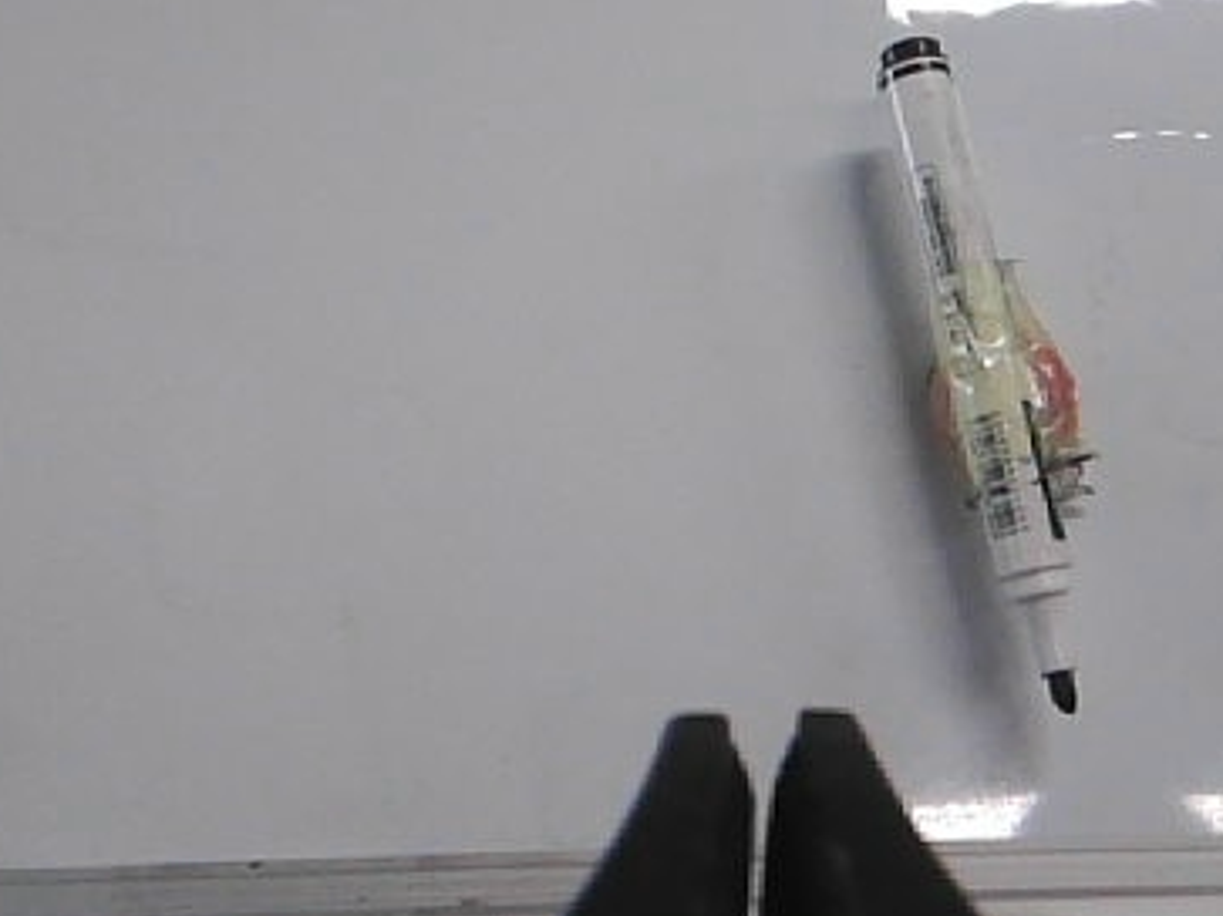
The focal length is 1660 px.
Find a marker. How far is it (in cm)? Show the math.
Position in the image: (1009, 402)
Edge pixels: (882, 53), (1071, 583)
Span in the image = √((1071 - 882)² + (583 - 53)²) = 563 px
Actual span ≈ 11.4 cm
Distance = focal length × actual span / span in the image = 1660 × 11.4 / 563 = 33.6 cm
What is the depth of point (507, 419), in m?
0.34
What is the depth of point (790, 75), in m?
0.36
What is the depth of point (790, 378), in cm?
34.3
